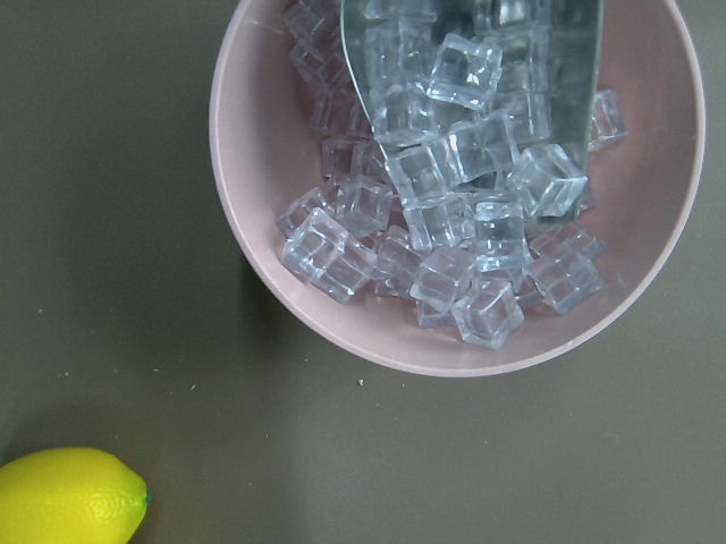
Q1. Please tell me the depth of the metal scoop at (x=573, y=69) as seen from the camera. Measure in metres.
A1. About 0.216 m.

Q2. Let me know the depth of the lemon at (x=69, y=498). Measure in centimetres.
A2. Somewhere near 26.4 cm.

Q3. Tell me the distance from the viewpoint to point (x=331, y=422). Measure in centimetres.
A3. Point (x=331, y=422) sits about 31.6 cm away.

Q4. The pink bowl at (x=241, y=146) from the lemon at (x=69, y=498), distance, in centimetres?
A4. Best guess: 19.8 cm.

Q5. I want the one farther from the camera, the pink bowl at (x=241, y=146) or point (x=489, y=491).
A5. Point (x=489, y=491) is further away.

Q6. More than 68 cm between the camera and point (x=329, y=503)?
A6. No.

